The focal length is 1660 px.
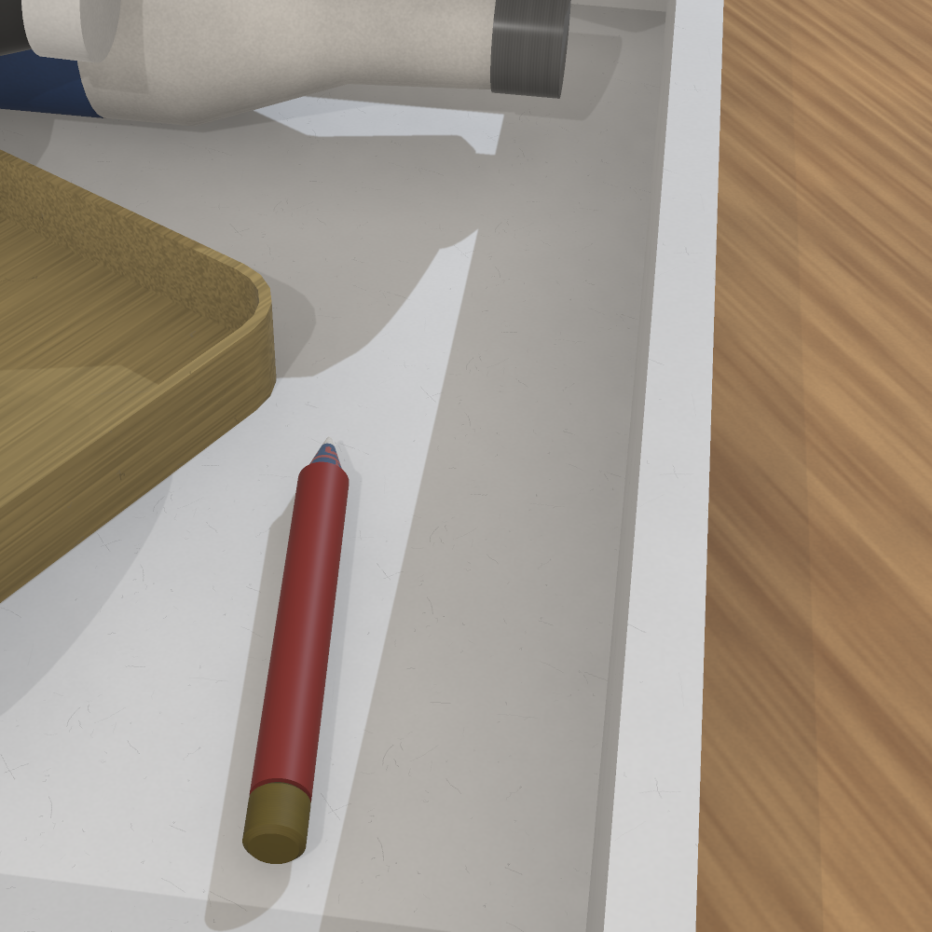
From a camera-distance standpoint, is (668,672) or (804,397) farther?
(804,397)

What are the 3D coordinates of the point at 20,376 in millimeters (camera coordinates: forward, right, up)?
(351, -94, 19)

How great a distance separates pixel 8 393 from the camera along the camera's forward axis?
346 mm

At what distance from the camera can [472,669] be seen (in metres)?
0.296

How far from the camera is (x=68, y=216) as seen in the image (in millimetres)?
379

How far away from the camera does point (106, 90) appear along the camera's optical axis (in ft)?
1.343

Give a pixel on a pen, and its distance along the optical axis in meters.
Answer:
(298,665), 0.282 meters

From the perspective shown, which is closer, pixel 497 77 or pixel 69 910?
pixel 69 910

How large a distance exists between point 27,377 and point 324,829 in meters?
0.132

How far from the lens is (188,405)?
0.328 meters

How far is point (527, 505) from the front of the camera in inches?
12.96

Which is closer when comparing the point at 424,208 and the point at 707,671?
the point at 707,671

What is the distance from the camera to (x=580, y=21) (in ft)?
1.597

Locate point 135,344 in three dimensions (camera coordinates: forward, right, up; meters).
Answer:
(0.360, -0.071, 0.026)

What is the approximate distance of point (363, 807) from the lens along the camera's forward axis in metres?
0.273

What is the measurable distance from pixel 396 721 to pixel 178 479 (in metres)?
0.076

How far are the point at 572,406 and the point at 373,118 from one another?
128mm

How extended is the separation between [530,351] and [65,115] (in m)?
0.155
